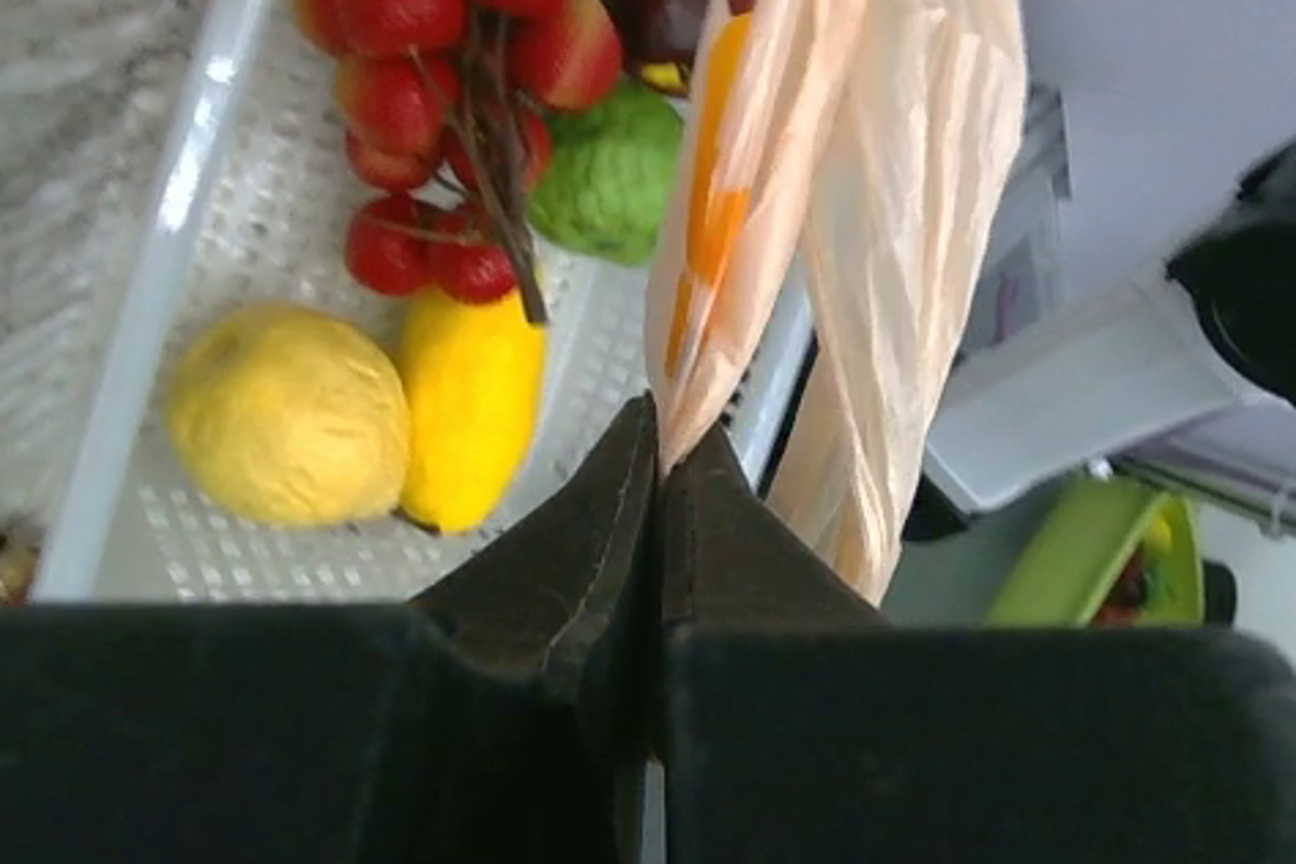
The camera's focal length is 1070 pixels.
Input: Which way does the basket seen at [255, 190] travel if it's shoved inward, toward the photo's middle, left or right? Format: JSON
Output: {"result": "right"}
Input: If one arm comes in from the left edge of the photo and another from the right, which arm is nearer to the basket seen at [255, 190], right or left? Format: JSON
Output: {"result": "left"}
